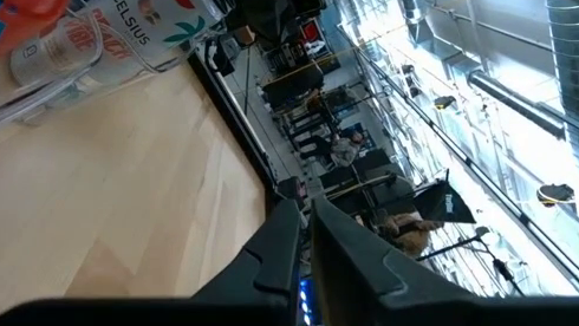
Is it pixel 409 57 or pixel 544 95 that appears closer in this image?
pixel 544 95

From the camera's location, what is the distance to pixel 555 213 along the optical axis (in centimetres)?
428.7

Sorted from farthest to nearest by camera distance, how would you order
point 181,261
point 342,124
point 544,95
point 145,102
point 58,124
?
point 342,124, point 544,95, point 145,102, point 181,261, point 58,124

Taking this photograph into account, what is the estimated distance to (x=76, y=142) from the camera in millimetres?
301

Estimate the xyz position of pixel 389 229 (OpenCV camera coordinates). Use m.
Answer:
(1.010, 0.683, 4.061)

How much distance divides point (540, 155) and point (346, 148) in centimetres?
201.8

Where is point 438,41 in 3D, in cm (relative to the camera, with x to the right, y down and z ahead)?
(188.8, -154.1, 504.5)

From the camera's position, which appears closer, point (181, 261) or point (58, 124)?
point (58, 124)

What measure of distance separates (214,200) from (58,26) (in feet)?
1.022

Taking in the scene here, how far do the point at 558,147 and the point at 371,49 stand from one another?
2299mm

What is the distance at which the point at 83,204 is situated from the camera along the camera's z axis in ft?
0.920

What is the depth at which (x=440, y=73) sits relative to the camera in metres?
5.085

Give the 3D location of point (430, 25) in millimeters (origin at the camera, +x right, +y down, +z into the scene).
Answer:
(1774, -1743, 5006)

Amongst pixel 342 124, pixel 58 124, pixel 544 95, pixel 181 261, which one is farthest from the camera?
pixel 342 124

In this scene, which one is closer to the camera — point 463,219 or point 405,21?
point 463,219

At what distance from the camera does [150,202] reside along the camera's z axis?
370 millimetres

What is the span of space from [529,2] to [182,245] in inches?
171.57

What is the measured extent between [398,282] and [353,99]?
501.5cm

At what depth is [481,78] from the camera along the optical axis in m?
4.595

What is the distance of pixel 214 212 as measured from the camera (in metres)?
0.506

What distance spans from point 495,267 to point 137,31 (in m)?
4.941

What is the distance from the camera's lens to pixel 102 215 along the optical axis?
296 mm

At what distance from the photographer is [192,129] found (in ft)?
1.867
